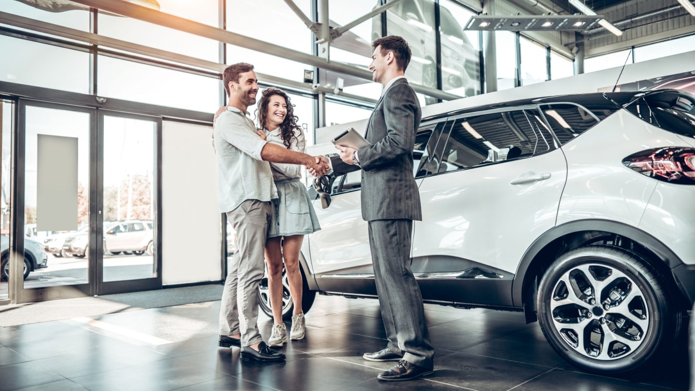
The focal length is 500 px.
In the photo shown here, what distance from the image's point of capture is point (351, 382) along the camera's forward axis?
2.24 metres

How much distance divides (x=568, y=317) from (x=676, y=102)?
1.11 m

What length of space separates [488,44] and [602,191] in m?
10.2

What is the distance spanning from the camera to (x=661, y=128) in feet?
6.98

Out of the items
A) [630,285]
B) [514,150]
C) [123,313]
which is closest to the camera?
[630,285]

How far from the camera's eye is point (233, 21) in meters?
7.48

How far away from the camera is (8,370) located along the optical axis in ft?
8.50

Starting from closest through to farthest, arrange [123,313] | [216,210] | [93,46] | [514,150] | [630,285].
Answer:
[630,285] < [514,150] < [123,313] < [93,46] < [216,210]

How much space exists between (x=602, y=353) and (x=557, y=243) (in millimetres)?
520

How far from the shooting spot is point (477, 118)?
277 centimetres

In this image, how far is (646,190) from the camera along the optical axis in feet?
6.76

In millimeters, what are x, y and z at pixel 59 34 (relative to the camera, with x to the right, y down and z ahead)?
(-3234, -1814, 5586)

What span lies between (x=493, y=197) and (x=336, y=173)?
82 cm

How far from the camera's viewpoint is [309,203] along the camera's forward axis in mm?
3127

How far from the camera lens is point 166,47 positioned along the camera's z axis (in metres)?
6.63

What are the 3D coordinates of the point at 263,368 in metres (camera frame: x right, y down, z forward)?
(-0.43, 0.88, 2.54)

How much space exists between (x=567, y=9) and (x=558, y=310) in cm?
1340

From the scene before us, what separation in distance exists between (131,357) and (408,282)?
1.69 metres

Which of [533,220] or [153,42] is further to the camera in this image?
[153,42]

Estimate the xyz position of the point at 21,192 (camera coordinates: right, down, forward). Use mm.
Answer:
(-3564, -31, 5426)

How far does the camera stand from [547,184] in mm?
2340

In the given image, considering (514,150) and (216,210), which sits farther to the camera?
(216,210)
